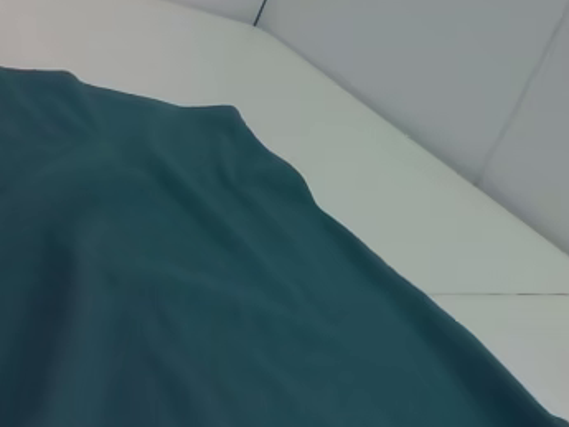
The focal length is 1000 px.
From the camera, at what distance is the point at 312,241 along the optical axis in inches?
26.77

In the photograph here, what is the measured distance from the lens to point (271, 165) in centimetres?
76.7

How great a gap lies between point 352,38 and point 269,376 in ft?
2.437

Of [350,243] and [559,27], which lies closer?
[350,243]

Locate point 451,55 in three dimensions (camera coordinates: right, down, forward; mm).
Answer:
(180, -172, 1074)

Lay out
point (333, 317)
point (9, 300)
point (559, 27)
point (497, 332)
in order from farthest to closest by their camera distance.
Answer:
point (559, 27)
point (497, 332)
point (333, 317)
point (9, 300)

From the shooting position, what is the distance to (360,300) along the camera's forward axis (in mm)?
625

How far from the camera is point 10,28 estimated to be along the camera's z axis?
81.6cm

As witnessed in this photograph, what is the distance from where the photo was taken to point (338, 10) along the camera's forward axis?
119.0 centimetres

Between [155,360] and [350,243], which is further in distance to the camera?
[350,243]

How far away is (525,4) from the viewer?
1011mm

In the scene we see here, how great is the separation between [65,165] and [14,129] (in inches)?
1.84

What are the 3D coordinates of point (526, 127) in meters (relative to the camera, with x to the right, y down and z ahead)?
(0.246, -0.087, 1.007)

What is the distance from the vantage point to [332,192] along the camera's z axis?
0.802 m

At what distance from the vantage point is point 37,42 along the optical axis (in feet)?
2.675

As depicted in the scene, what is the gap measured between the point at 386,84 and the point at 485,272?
1.297 feet

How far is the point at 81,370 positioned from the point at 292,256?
0.766ft

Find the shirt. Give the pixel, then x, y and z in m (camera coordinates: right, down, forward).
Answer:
[75, 312], at (-0.094, 0.045, 0.465)
